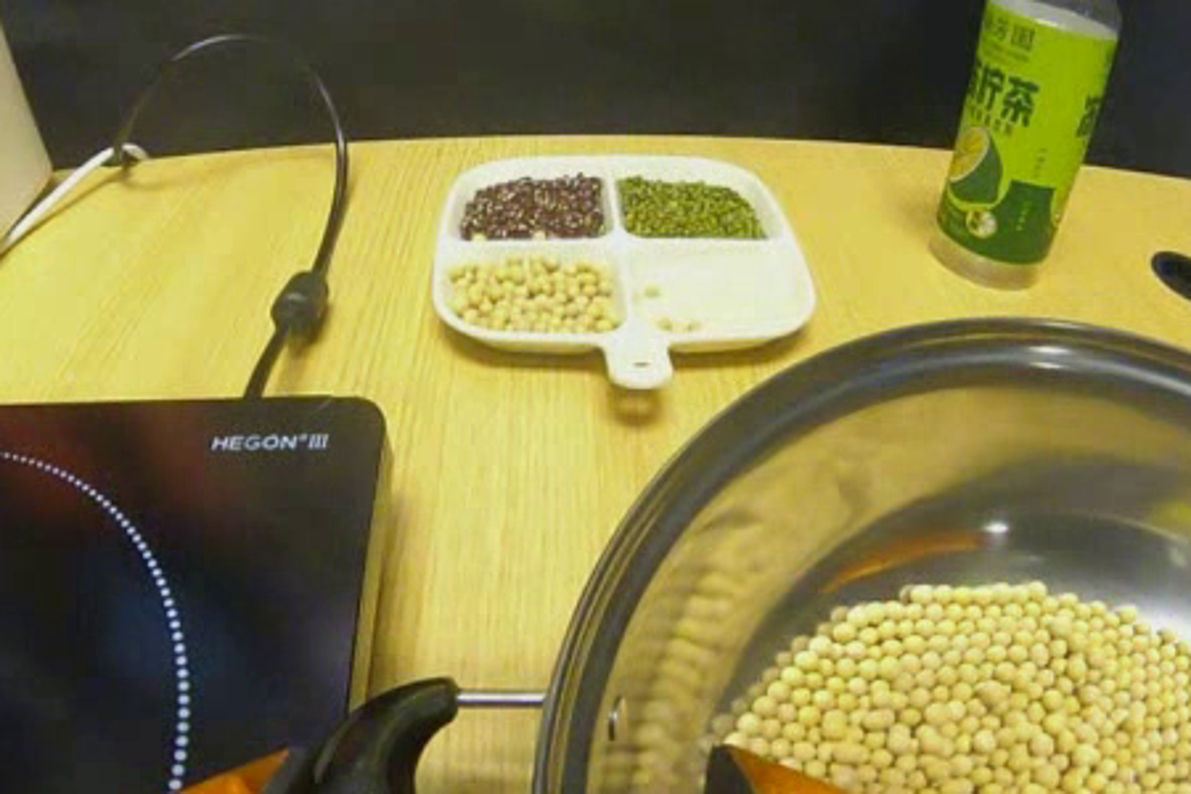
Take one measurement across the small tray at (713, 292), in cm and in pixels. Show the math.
Real size ≈ 15.2 cm
Edge pixels: (432, 271), (808, 271)
Apparent size = 808 − 432 = 376 px
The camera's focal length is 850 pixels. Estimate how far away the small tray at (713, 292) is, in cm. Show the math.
Depth = focal length × real size / apparent size = 850 × 15.2 / 376 = 34.4 cm
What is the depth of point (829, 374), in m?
0.190
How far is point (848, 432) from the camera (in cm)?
19.3
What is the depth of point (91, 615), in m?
0.172
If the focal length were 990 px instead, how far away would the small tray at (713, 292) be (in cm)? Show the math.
Depth = focal length × real size / apparent size = 990 × 15.2 / 376 = 40.0 cm
